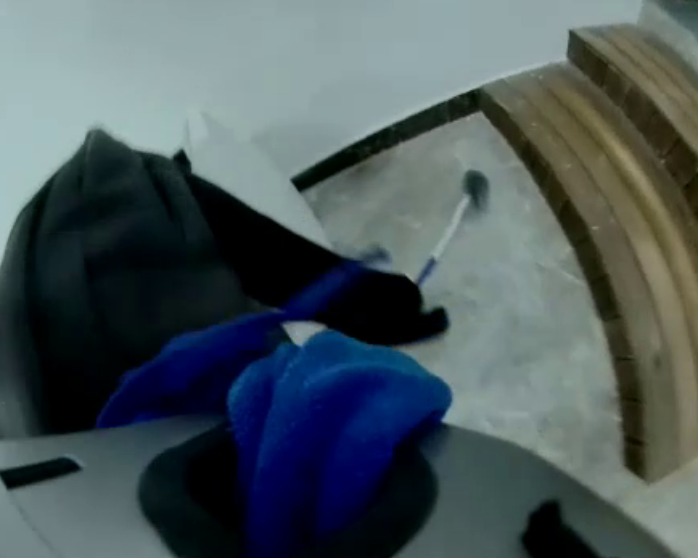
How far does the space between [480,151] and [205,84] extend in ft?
2.51

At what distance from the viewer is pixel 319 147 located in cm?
68.1

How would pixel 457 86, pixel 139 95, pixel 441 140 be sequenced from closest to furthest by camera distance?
pixel 139 95 → pixel 457 86 → pixel 441 140

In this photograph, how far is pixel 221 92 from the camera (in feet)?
1.47

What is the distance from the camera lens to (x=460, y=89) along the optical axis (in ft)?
1.90

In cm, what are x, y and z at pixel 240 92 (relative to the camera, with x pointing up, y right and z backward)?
(46.7, -24.5, -46.8)

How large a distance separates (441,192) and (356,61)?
40.6 cm

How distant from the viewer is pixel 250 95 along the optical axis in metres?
0.48

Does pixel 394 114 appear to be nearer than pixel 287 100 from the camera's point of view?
No

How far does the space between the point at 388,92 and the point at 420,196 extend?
0.30m

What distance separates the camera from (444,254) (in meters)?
0.64

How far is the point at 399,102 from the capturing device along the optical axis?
60.0 cm

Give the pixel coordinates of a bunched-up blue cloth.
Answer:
(328, 418)

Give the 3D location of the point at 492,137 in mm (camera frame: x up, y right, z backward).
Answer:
(415, 451, -650)

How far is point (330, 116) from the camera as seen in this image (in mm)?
605

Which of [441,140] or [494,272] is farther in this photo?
[441,140]

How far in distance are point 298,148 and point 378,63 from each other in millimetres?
324

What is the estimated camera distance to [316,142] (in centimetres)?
66.3
